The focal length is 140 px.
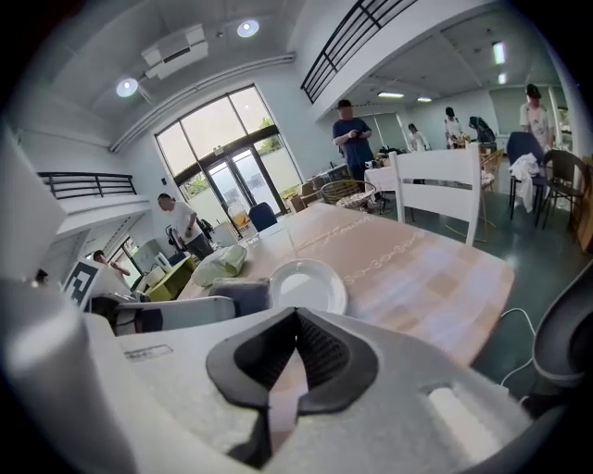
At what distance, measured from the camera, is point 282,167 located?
12.701 ft

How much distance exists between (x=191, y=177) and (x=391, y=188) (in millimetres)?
4703

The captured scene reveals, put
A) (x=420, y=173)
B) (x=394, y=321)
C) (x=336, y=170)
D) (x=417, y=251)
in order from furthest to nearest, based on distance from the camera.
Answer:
1. (x=336, y=170)
2. (x=420, y=173)
3. (x=417, y=251)
4. (x=394, y=321)

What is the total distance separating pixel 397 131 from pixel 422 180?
5647mm

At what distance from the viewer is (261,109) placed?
3.250 meters

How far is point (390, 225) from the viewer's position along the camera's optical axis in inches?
10.42

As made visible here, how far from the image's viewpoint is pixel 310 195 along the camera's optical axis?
3431 millimetres

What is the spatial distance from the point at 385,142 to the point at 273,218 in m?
4.849

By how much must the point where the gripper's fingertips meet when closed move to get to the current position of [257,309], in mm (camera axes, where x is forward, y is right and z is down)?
(10, -30, 13)

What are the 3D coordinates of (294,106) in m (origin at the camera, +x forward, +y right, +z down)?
(3.276, -0.113, -3.876)

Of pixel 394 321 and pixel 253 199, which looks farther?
pixel 253 199

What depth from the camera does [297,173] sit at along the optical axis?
4.001 metres

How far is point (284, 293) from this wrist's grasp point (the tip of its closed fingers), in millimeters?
130

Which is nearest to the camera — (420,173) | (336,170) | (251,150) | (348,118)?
(420,173)

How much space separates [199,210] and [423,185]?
465.7 cm

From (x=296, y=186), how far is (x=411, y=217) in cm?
326.3

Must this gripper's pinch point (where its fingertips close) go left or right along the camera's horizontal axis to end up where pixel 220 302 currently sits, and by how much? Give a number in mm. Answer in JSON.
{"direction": "left", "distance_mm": 57}

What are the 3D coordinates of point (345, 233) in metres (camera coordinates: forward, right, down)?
(0.318, 0.110, -0.008)

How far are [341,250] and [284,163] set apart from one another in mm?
4248

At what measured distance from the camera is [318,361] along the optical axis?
7.3 centimetres

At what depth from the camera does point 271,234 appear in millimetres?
547

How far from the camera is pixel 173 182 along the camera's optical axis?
3095mm

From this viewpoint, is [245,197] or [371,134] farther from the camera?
[245,197]

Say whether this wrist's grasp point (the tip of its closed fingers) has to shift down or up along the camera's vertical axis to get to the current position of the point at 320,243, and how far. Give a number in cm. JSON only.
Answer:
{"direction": "up", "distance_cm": 3.7}

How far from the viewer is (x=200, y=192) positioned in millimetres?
3479

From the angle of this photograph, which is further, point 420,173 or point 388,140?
point 388,140

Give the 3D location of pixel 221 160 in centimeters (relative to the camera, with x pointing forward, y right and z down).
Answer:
(340.2, -215.6, -217.3)
